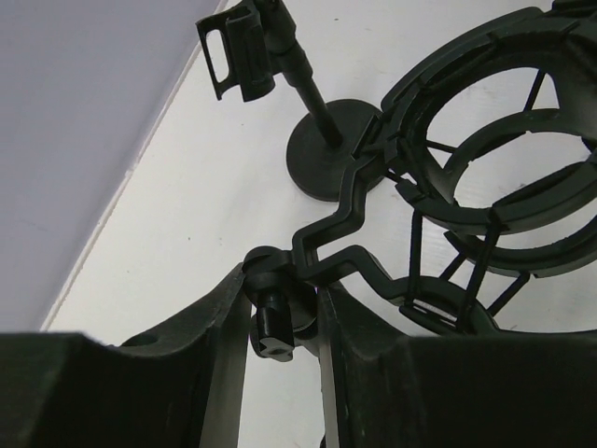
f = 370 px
Picture-wise, is the empty clip stand located at (244, 49) up or down from the pivot knob located at (276, 313)? up
To be at the pivot knob located at (276, 313), must the empty clip stand located at (244, 49) go farther from the camera or closer to it? closer
gripper too close to the empty clip stand located at (244, 49). which way should it move sideways, left or right? right
